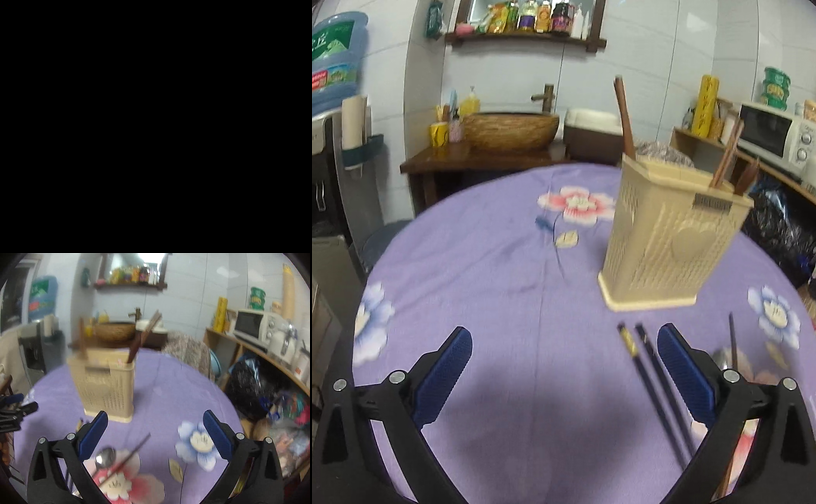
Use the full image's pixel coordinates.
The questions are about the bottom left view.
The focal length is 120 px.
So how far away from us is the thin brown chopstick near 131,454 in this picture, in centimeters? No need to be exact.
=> 20 cm
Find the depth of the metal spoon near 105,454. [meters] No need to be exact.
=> 0.17 m
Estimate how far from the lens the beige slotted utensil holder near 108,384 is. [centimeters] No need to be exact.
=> 21 cm
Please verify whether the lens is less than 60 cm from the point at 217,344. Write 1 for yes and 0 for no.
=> 0
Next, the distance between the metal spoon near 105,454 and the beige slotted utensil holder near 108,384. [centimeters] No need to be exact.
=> 14 cm
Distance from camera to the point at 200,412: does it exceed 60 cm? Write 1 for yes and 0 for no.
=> 0
